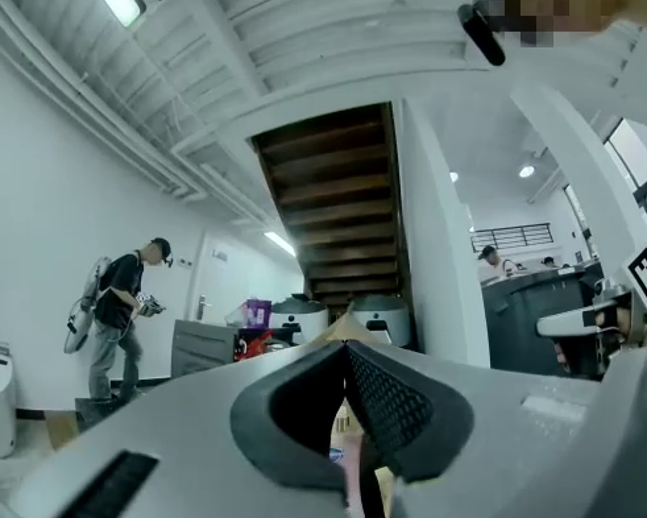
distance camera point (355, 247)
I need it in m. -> 2.44m
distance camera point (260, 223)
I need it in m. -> 3.13m
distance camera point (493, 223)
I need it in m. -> 5.61m
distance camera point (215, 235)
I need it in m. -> 2.97m
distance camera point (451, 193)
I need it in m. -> 0.84m
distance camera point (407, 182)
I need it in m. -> 1.69m
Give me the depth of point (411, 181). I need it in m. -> 1.51m
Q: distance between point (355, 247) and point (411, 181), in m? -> 1.12m
